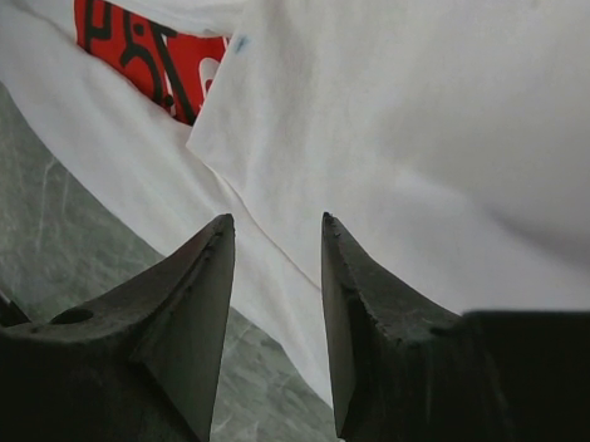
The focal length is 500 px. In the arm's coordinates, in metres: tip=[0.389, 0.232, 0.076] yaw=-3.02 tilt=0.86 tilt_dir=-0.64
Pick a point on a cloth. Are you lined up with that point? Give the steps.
Cloth: pixel (455, 72)
Spot straight below the gripper: (379, 175)
Gap right in the picture ~ 0.026 m
Gap up in the picture ~ 0.042 m
Picture right, in the arm's axes = (cos(yaw), sin(yaw)) = (cos(-3.02), sin(-3.02)) = (-0.993, -0.121)
Picture up, in the arm's axes = (-sin(yaw), cos(yaw)) = (0.121, -0.993)
Move = gap right * picture right + gap up * picture up = 0.026 * (-0.993, -0.121) + 0.042 * (0.121, -0.993) = (-0.021, -0.045) m
Goal = tip + move = (0.389, 0.232) + (-0.021, -0.045) = (0.368, 0.187) m
Distance to move = sqrt((-0.021)**2 + (-0.045)**2) = 0.050 m
Lined up (within 0.02 m)? 0.050 >= 0.02, so no
